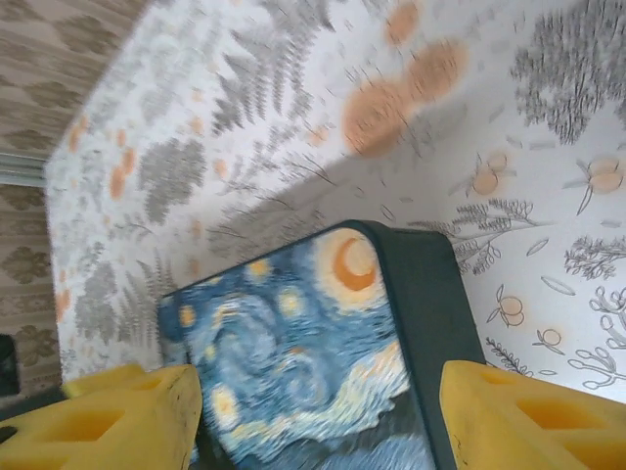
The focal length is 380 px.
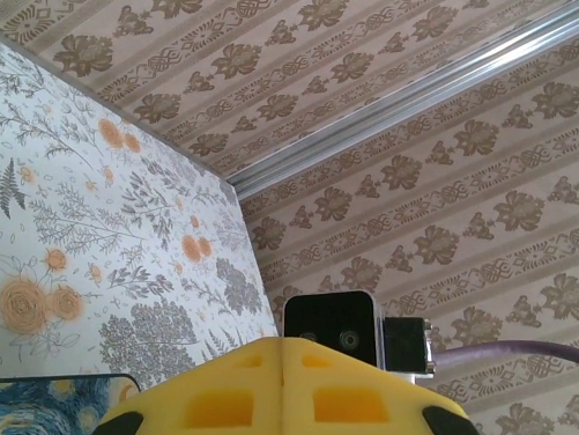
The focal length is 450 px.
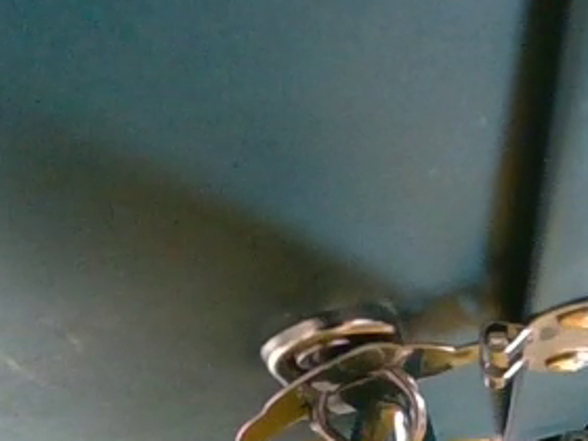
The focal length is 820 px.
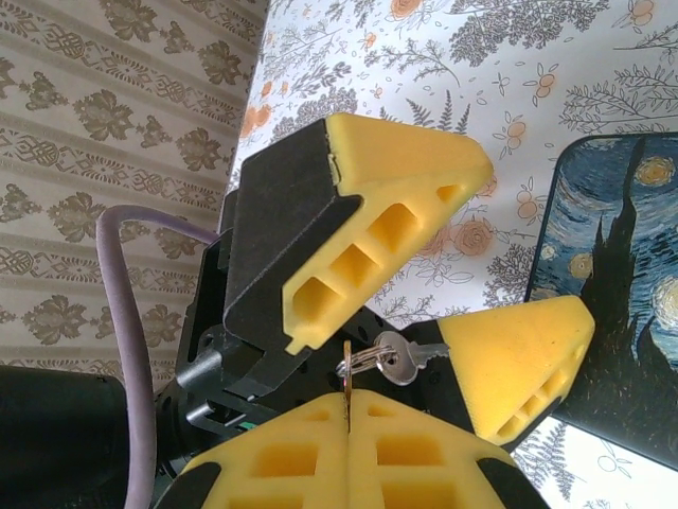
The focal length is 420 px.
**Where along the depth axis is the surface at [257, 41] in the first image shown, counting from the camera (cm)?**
30.0

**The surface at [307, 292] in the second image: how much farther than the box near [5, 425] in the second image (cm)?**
60.1

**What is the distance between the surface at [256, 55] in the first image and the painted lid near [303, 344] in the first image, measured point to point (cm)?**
23.7

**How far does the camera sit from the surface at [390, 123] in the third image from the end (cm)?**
82.3

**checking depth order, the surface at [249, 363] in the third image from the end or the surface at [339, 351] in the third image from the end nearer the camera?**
surface at [249, 363] in the third image from the end

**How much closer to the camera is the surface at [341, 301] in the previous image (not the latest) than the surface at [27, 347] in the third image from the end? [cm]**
25.2

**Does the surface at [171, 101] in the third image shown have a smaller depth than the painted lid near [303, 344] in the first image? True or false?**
True

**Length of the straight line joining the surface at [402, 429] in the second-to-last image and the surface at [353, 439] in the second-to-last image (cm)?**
0.6

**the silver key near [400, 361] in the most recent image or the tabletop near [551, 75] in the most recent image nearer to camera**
silver key

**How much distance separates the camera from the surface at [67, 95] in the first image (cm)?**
58.1

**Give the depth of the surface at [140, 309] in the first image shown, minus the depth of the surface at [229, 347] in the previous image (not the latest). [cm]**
34.1

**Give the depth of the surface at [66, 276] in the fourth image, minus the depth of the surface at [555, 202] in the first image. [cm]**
38.6

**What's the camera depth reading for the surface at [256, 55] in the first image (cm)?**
30.0

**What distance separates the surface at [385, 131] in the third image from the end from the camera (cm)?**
82.9

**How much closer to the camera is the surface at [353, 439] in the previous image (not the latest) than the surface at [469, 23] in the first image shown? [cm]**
11.6

